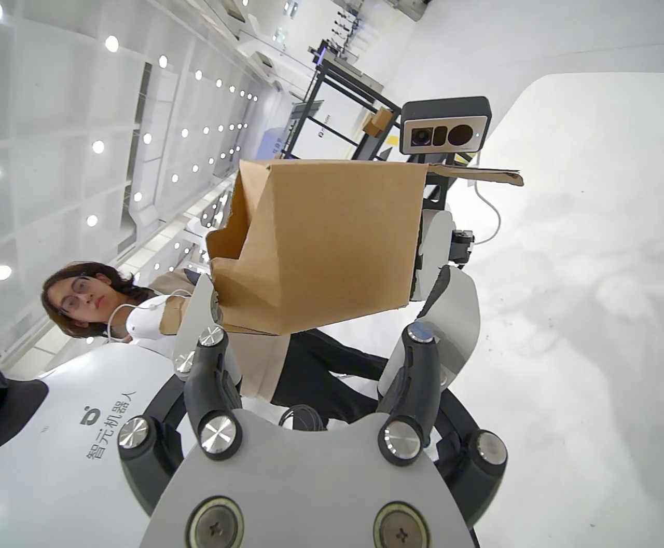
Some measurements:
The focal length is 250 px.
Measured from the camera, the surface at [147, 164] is 4.37 meters away.
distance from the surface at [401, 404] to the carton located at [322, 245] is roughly 0.08 meters
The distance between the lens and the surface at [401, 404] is 0.07 meters.
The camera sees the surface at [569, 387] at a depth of 0.27 meters.
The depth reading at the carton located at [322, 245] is 0.12 meters.
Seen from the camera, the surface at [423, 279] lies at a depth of 0.17 meters.
